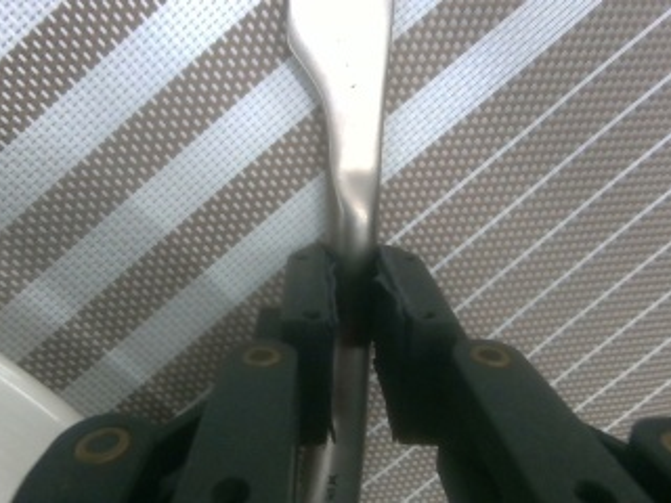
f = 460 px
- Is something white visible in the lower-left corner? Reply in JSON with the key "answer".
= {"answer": "yes"}
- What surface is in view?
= The surface is a woven mat with grey-brown and pale stripes.
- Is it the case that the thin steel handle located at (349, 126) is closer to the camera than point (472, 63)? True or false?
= True
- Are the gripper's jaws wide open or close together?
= The gripper's jaws are close together, on either side of the metal utensil.
